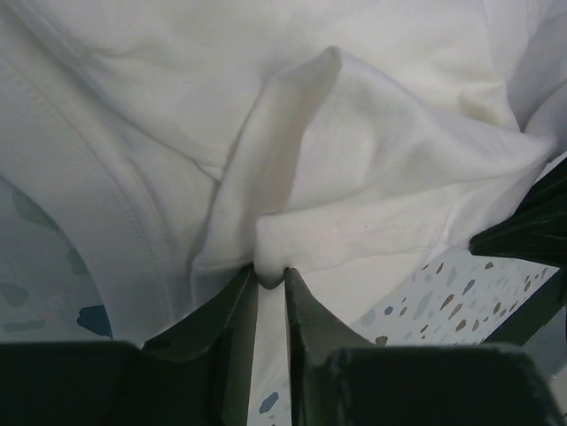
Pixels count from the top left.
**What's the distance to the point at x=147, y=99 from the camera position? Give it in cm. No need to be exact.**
about 10 cm

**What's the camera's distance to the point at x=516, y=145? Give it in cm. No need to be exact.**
about 17 cm

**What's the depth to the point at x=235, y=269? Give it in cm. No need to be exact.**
about 14 cm

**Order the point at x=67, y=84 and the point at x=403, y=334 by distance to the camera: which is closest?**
the point at x=67, y=84

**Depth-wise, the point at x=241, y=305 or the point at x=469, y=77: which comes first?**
the point at x=241, y=305

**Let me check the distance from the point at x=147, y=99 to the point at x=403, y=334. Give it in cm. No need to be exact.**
about 25 cm

